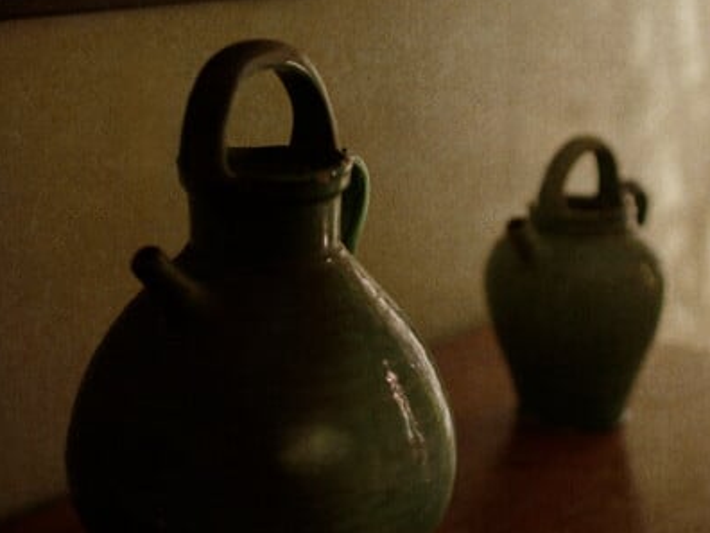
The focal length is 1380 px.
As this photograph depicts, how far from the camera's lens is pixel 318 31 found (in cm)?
134

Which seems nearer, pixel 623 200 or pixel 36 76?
pixel 36 76

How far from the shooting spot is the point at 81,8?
1.10 meters

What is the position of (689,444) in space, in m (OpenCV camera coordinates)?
(0.33, 0.17, 1.32)

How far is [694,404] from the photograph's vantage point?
1425 mm

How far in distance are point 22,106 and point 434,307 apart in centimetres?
63

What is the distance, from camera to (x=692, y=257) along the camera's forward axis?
2.17 meters

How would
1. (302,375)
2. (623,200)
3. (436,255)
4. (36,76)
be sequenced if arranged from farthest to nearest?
(436,255) → (623,200) → (36,76) → (302,375)

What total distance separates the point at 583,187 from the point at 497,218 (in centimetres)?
21

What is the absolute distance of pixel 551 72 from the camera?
5.71 feet

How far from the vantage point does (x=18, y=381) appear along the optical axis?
1.15m

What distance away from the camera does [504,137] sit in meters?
1.67

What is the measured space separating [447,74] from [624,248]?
36 centimetres

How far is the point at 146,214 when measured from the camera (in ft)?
3.99

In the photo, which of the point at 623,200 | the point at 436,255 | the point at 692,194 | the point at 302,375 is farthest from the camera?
the point at 692,194

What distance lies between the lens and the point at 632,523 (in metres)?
1.15

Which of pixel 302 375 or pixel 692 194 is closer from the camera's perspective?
pixel 302 375

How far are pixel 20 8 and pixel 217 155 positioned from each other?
0.29m

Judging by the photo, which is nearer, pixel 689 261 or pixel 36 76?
pixel 36 76

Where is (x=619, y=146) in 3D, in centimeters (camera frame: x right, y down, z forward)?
(37, -17, 192)

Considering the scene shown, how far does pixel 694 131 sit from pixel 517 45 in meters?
0.56

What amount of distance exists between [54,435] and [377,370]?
1.41 feet

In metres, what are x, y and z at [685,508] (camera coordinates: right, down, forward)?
(0.29, 0.21, 1.18)
